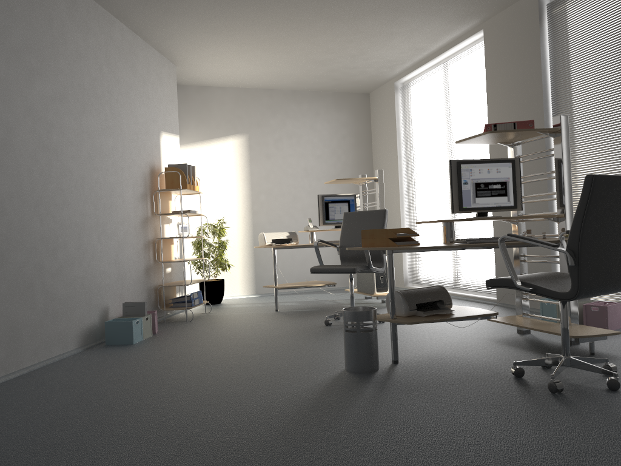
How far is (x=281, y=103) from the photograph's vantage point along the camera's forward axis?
7880 mm

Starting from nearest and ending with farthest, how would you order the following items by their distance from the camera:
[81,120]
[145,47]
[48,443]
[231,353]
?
[48,443] → [231,353] → [81,120] → [145,47]

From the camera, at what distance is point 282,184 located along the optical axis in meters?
7.86

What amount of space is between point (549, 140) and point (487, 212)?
1591 mm

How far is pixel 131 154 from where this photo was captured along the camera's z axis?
5.32 meters

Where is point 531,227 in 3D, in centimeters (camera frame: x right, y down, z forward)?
(212, -6, 515)

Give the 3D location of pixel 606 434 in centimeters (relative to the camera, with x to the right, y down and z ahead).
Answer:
(115, 78, 208)

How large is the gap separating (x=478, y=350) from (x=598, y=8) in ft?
9.87

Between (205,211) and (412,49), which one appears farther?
(205,211)

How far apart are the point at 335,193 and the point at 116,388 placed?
214 inches

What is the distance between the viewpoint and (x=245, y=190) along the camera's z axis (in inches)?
302

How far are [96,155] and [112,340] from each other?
62.6 inches

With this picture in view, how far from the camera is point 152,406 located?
8.92ft

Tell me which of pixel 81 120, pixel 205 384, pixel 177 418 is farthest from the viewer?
pixel 81 120

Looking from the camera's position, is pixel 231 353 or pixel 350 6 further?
pixel 350 6

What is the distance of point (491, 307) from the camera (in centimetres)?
555

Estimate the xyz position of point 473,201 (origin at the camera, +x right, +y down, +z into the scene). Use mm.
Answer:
(1144, -219, 3763)

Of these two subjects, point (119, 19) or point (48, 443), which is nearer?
point (48, 443)

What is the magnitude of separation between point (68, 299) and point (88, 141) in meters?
1.35

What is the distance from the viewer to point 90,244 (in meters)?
4.51

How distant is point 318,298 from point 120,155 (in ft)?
10.5

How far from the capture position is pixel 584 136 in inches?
181

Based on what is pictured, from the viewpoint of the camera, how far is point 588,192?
2472 mm
